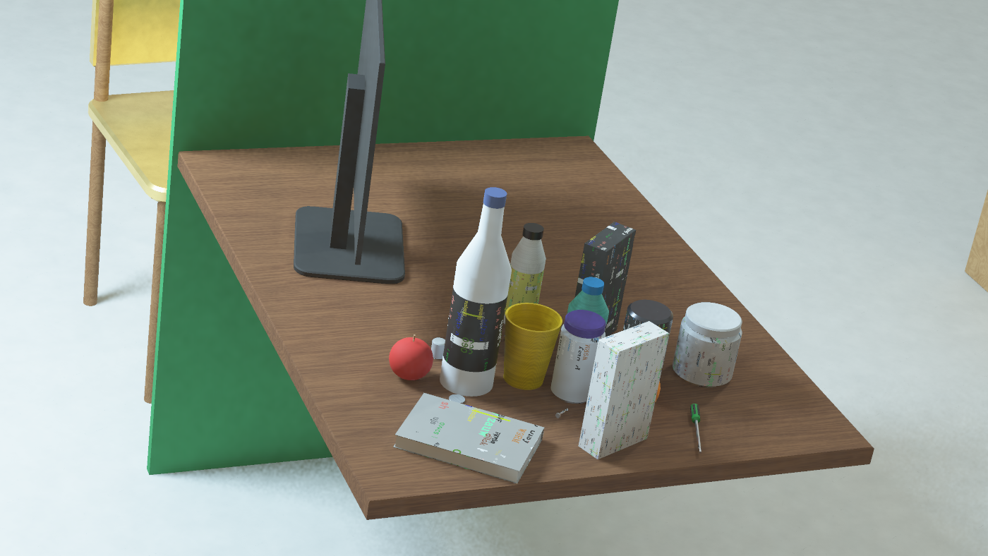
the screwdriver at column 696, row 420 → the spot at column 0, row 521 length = 1.33 metres
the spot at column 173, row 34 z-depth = 4.02 metres
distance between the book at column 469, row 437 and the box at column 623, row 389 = 0.21 metres
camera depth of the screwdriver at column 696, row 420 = 2.89 metres
